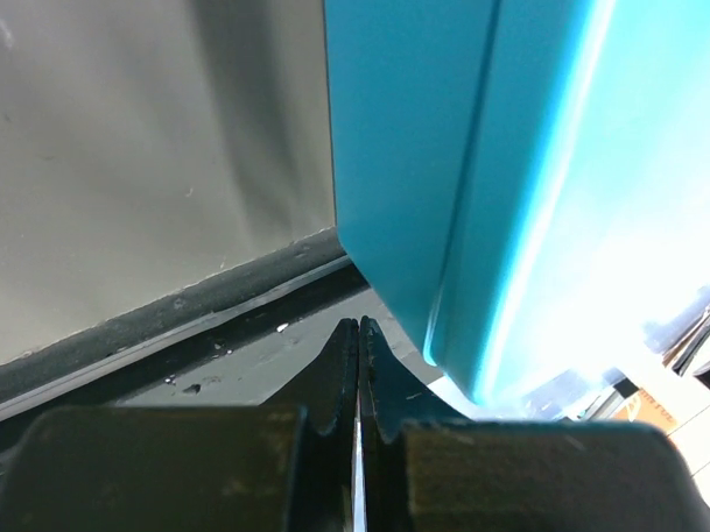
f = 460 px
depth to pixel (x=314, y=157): 12.7 centimetres.
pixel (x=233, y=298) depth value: 17.5 centimetres.
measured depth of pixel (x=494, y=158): 7.1 centimetres.
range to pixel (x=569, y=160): 6.4 centimetres.
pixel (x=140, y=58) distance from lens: 8.9 centimetres.
